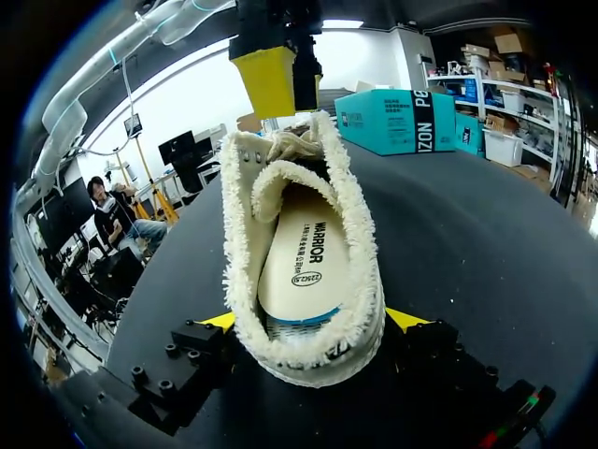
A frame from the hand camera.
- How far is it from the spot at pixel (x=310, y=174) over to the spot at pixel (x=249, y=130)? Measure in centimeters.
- 191.5 centimeters.
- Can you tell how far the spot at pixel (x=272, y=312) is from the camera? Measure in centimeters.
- 7.8 centimeters.
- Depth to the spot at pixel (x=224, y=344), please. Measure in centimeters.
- 7.3 centimeters.
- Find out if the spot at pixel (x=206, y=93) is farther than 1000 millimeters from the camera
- Yes.
